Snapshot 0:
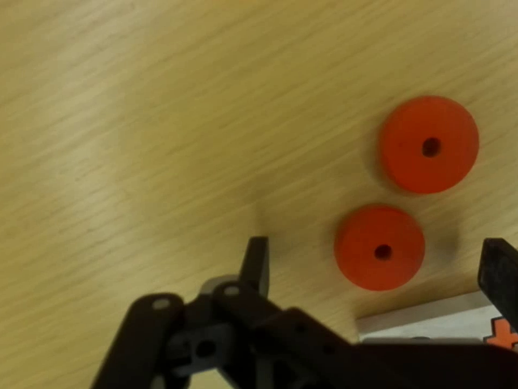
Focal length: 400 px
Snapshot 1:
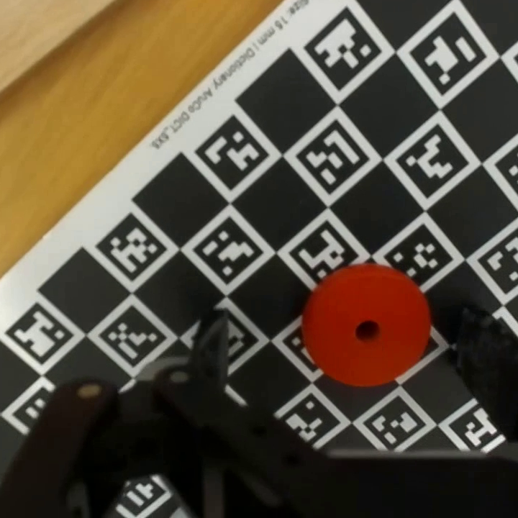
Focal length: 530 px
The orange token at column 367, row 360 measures 37mm across.
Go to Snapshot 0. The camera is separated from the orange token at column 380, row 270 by 162mm.
